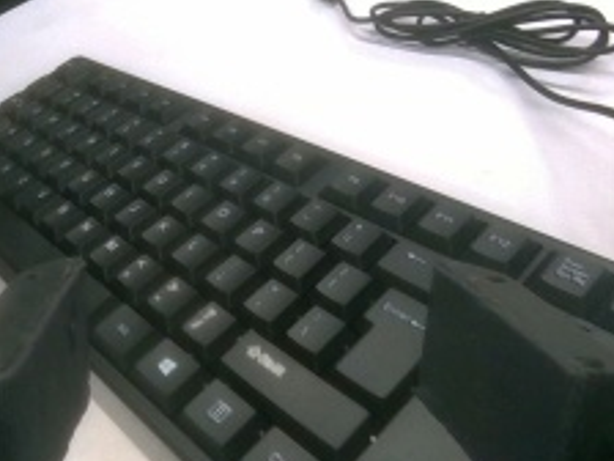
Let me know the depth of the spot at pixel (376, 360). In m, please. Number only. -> 0.173
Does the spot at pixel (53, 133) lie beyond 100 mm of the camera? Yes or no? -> Yes.
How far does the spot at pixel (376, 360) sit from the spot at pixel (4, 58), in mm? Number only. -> 383
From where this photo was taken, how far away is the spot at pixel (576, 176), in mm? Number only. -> 253
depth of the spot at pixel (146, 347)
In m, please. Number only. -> 0.189
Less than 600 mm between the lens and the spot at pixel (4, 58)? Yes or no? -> Yes.
